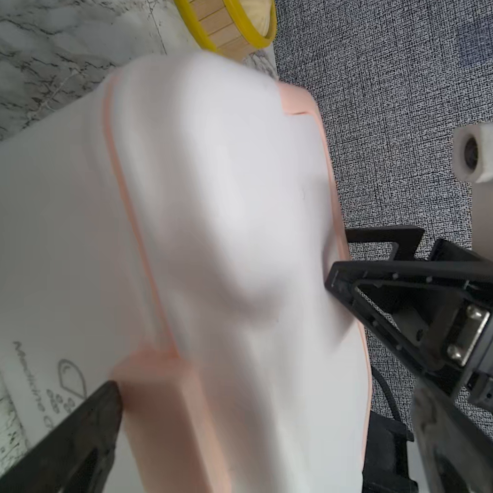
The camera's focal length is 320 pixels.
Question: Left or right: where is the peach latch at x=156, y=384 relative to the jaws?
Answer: Left for the peach latch at x=156, y=384.

